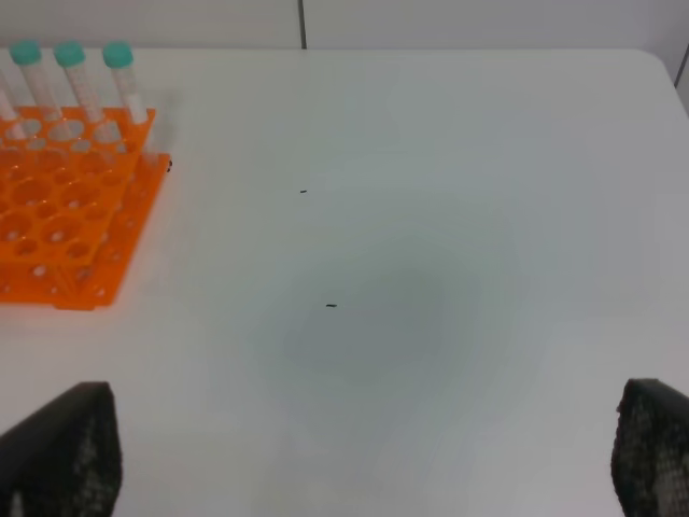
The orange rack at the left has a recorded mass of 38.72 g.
**Question:** Which is at less depth: the spot at (537,422) or the spot at (651,224)? Reply in plain English.
**Answer:** Looking at the spot at (537,422) and the spot at (651,224), what sits nearer the lens is the spot at (537,422).

**Question:** whether the spot at (497,457) is farther from the viewer than the rack @ (65,215)
Write 1 for yes and 0 for no.
**Answer:** 0

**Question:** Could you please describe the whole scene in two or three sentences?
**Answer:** A mostly bare, pale tabletop fills the view, with two short dark marks near its middle. At the left is an orange rack with round holes, holding a few clear tubes with teal caps along its back. Dark, textured shapes, probably the gripper's fingers, show at the lower left and right edges.

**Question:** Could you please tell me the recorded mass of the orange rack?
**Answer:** The recorded mass of the orange rack is 38.72 g.

**Question:** How much distance lies between the rack @ (65,215) and the spot at (549,36), point to point? I need it in centimetres. No need to be exact. Reply in plain English.
**Answer:** Taking depth into account, the rack @ (65,215) and the spot at (549,36) are 50 centimeters apart.

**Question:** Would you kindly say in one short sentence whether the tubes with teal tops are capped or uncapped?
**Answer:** The tubes are capped.

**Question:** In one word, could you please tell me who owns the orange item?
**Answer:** Unknown

